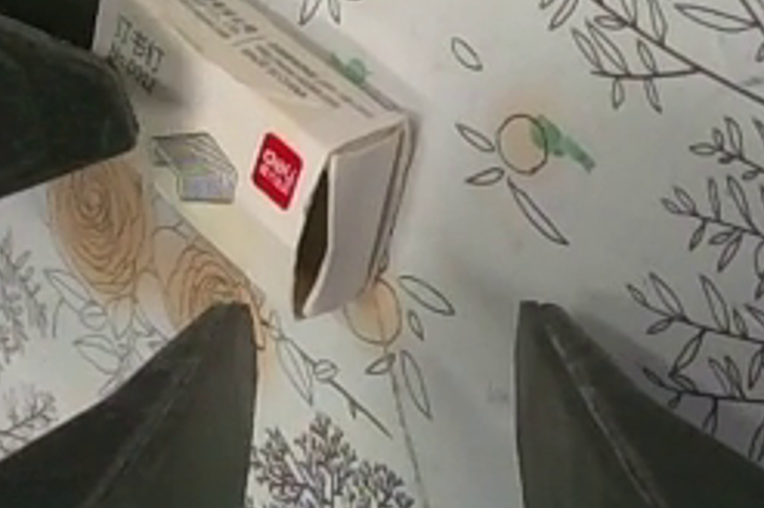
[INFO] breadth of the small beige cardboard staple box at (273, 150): 3.3 cm
